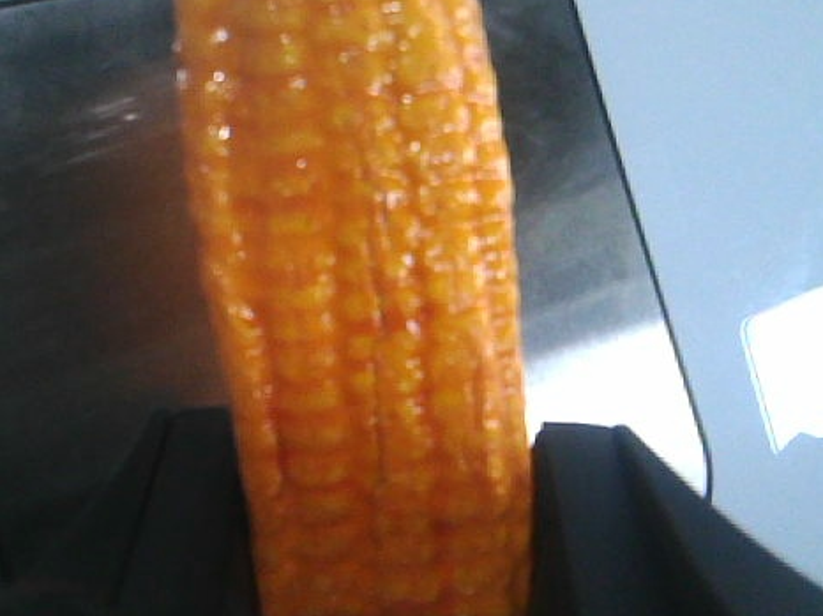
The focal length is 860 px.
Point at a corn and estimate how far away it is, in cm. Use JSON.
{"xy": [347, 149], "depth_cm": 9.4}
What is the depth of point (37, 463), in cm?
13.5
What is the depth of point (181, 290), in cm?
14.6
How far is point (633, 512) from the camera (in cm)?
9.5
